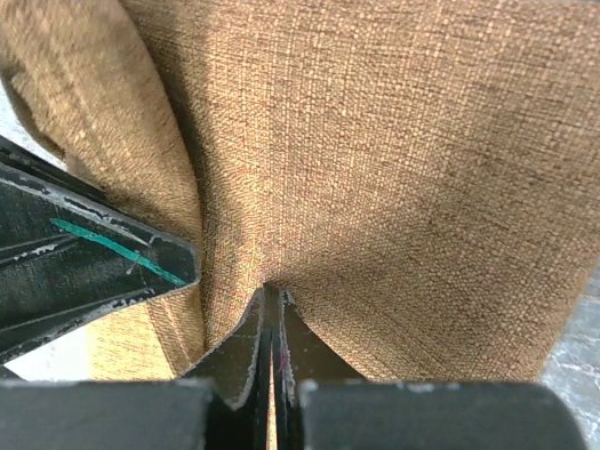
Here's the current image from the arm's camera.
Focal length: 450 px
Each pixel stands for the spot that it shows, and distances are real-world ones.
Please estimate how far point column 521, row 39 lies from point column 391, row 198.
4.0 cm
How far apart, point to point, are point column 424, row 225 and point column 293, row 345?
I'd say 4.1 cm.
Could you tell me how far apart point column 370, row 255 and point column 168, row 56 really are?
Roughly 7.5 cm.
From this vantage point, how far off is point column 168, row 56?
I'd estimate 11.8 cm.
please estimate depth for point column 370, row 255
11.5 cm from the camera.
does the camera sit more than 20 cm from point column 391, row 198
True or false?
false
Give the depth of point column 521, row 39 relative to the camera.
8.5 cm from the camera.
Give me the range from the camera to point column 424, row 225.
It's about 10.5 cm away.
